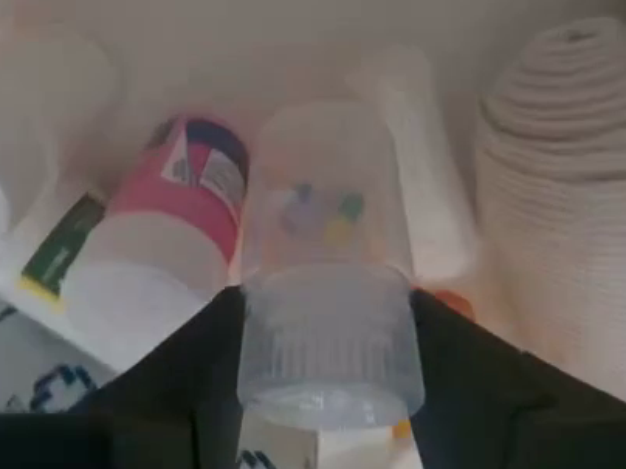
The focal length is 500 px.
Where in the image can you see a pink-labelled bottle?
(172, 208)

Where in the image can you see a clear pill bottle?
(319,197)

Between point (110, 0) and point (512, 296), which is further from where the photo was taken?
point (512, 296)

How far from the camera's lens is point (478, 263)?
19.7 cm

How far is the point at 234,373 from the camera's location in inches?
3.35

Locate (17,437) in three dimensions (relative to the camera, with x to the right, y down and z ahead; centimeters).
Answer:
(-2.0, 1.4, 3.2)

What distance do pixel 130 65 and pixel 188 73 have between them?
19mm

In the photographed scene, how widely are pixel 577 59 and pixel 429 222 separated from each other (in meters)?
0.074

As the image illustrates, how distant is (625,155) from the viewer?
13.0 cm

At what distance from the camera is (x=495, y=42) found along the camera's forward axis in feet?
0.504

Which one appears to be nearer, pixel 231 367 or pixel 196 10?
pixel 231 367

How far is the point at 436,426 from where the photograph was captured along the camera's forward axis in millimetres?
80

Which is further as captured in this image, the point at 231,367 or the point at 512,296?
the point at 512,296

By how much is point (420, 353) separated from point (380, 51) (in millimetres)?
104

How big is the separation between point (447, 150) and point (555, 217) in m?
0.043

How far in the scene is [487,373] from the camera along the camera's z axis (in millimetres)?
69

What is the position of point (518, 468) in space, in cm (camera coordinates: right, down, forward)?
(2.4, 2.7, 6.2)

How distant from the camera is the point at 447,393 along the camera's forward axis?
0.077 meters

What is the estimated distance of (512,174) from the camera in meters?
0.149

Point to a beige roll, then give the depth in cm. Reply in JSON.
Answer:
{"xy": [580, 175], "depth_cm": 13.6}
